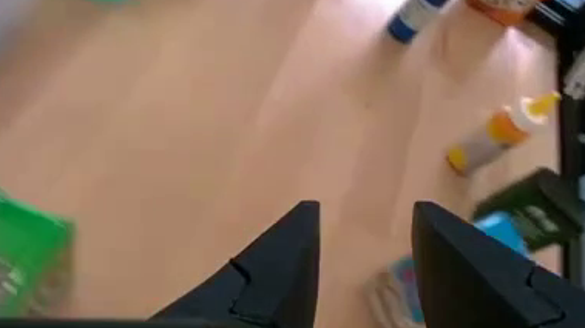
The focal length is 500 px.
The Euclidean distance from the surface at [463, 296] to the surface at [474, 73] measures 54.0 cm.
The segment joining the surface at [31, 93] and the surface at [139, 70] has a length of 7.7 cm.
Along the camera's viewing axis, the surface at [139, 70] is 38.7 cm out.
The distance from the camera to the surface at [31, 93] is 34.5 cm.
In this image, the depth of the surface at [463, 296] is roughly 7.7 cm.
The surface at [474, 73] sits 56.7 cm from the camera.
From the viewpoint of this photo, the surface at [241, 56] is 43.5 cm away.
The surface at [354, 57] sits 49.3 cm from the camera.
